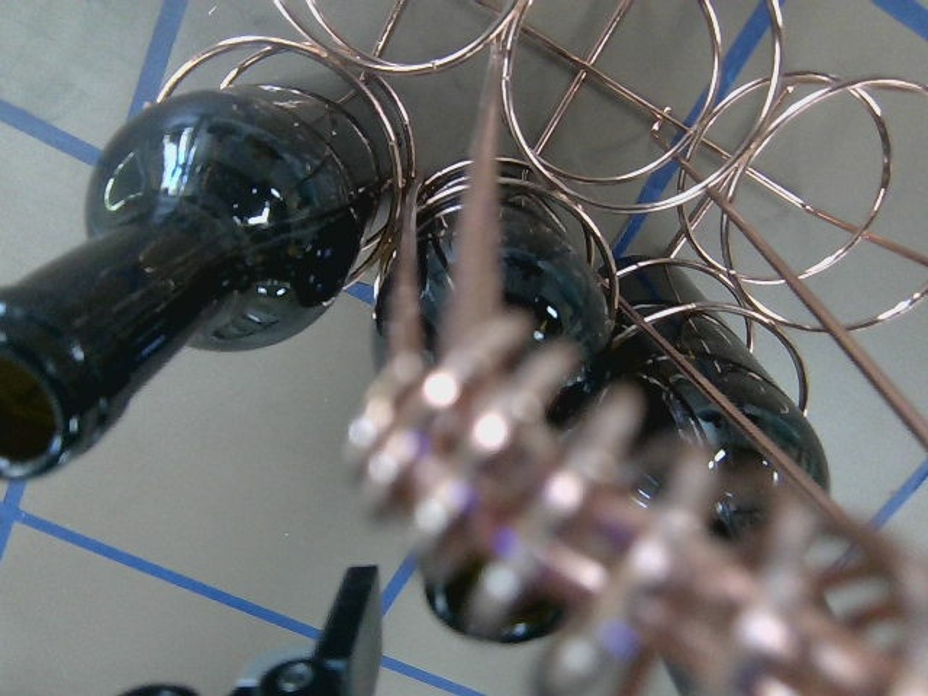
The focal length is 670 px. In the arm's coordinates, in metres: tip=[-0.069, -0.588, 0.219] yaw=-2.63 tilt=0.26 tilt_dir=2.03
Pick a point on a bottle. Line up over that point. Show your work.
Bottle: pixel (229, 196)
Going straight down, the gripper lands at: (494, 319)
Gap right in the picture ~ -0.069 m
Gap up in the picture ~ 0.089 m
Picture right, in the arm's axes = (cos(yaw), sin(yaw)) = (cos(-2.63), sin(-2.63)) = (-0.872, -0.490)
Picture up, in the arm's axes = (-sin(yaw), cos(yaw)) = (0.490, -0.872)
Move = gap right * picture right + gap up * picture up = -0.069 * (-0.872, -0.490) + 0.089 * (0.490, -0.872) = (0.104, -0.044) m
Target = tip + move = (-0.069, -0.588) + (0.104, -0.044) = (0.035, -0.632) m
Distance to move = sqrt(0.104**2 + (-0.044)**2) = 0.113 m
Lined up before the move (within 0.02 m)? 0.113 >= 0.02, so no
